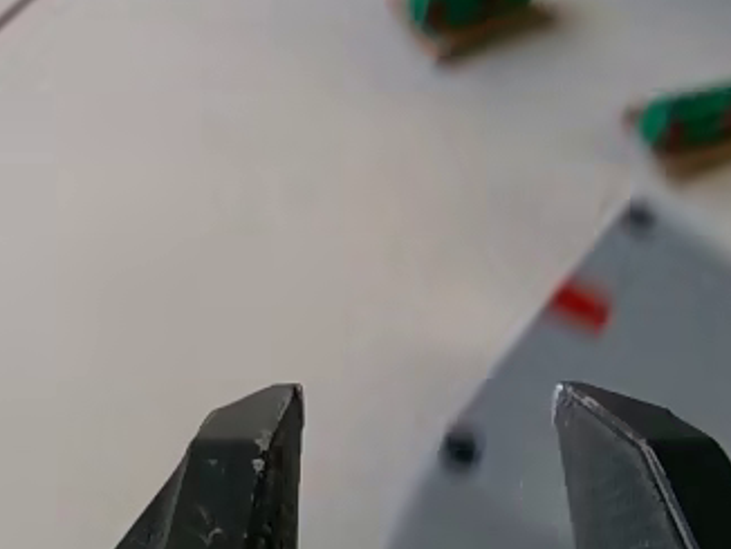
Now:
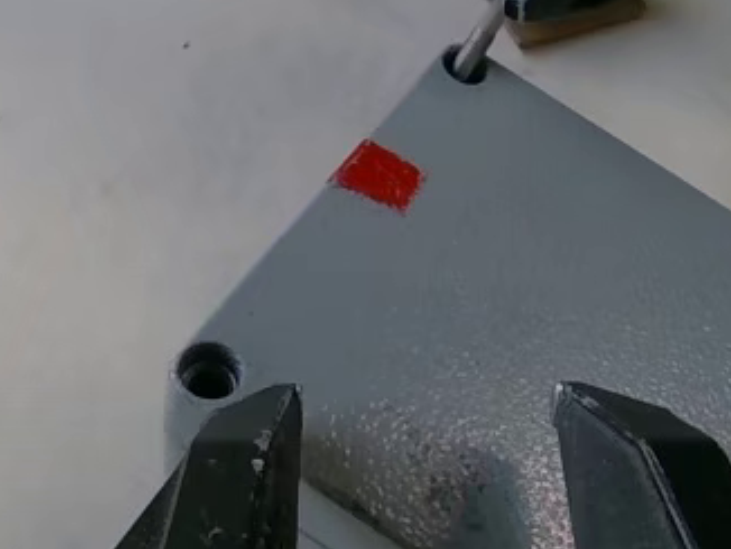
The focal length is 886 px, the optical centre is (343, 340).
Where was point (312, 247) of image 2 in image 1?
[529, 378]
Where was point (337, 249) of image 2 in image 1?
[548, 380]
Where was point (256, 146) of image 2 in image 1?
[445, 276]
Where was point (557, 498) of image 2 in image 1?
out of view
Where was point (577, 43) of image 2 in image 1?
[717, 183]
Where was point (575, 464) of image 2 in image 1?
on the gripper
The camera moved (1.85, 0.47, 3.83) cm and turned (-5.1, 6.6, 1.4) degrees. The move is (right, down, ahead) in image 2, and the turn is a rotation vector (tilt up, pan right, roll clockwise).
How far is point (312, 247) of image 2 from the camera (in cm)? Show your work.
Match in image 1: (529, 378)
Lens distortion: small
Without the rotation = (529, 378) rotated by (5.1, -6.6, -1.4) degrees = (424, 296)
Parallax in x = 424 − 312 = 112 px
Pixels from centre = 424 − 343 = 81 px
Depth = (focal length × move right − pixels from centre × move ahead) / parallax = (886 × 1.85 − 81 × 3.83) / 112 = (1639.1 − 310.23) / 112 = 1328.87 / 112 = 11.9 cm
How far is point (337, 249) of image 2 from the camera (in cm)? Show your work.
Match in image 1: (548, 380)
Lens distortion: small
Without the rotation = (548, 380) rotated by (5.1, -6.6, -1.4) degrees = (443, 297)
Parallax in x = 443 − 337 = 106 px
Pixels from centre = 443 − 343 = 100 px
Depth = (focal length × move right − pixels from centre × move ahead) / parallax = (886 × 1.85 − 100 × 3.83) / 106 = (1639.1 − 383) / 106 = 1256.1 / 106 = 11.8 cm
